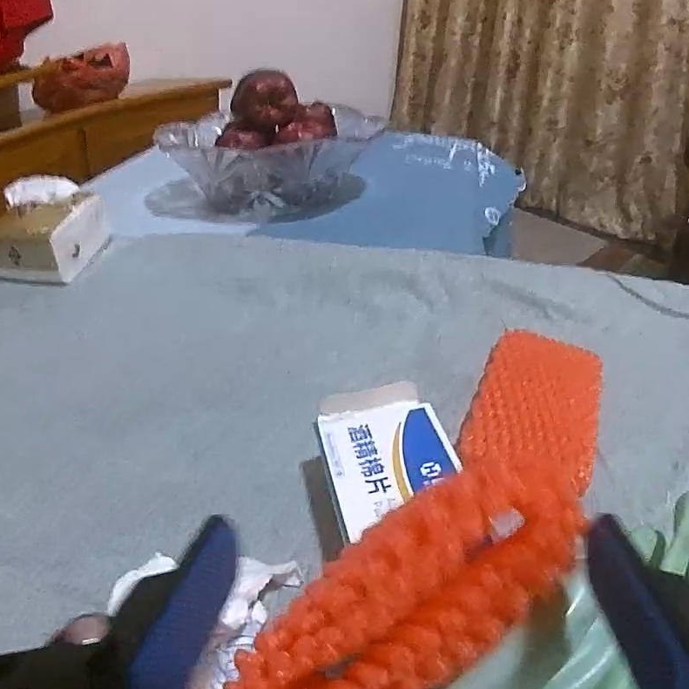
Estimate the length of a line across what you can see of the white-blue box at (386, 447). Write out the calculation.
Real size ≈ 5.6 cm
Edges: (327, 478), (439, 420)
Apparent size = √((439 - 327)² + (478 - 420)²) = 126 px
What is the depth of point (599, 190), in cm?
197.5
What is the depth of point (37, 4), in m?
0.716
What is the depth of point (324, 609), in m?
0.114
